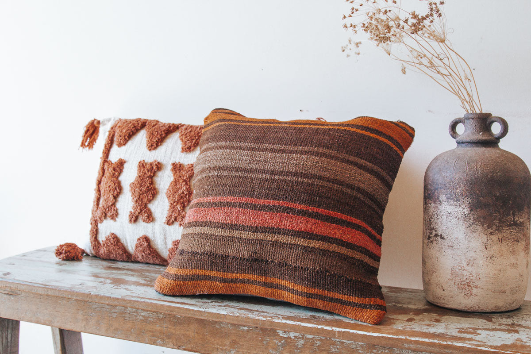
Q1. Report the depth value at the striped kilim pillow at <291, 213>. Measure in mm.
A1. 1074 mm

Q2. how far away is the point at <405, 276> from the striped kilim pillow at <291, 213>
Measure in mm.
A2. 494 mm

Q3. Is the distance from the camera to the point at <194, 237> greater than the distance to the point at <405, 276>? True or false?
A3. False

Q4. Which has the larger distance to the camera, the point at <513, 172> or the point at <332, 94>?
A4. The point at <332, 94>

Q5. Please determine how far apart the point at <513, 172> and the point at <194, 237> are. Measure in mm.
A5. 630 mm

